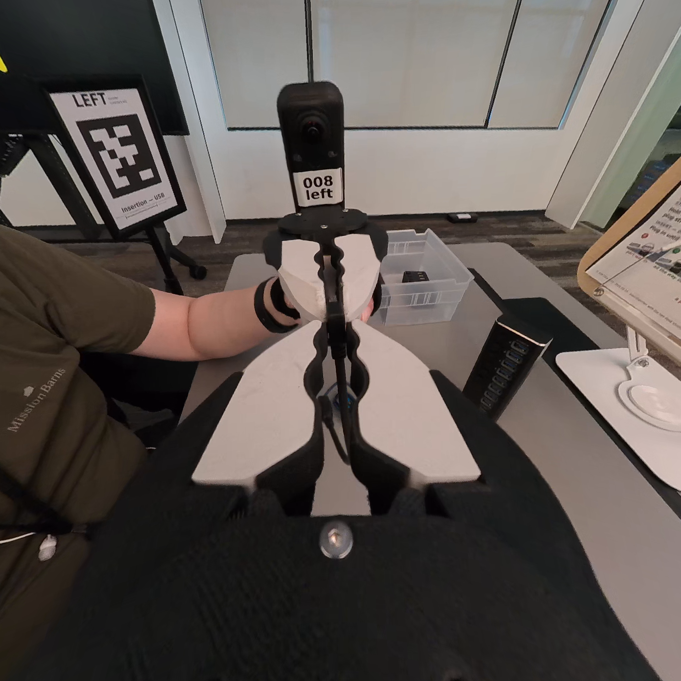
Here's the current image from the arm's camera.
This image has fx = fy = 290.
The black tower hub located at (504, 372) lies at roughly 12in from the camera.
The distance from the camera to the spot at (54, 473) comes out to 12in.
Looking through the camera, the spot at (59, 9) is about 35in away.
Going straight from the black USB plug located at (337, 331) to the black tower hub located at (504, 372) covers 10in.
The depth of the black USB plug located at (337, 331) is 5in.
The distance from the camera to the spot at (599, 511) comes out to 12in.
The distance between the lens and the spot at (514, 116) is 100in.
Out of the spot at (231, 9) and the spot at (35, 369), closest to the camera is the spot at (35, 369).
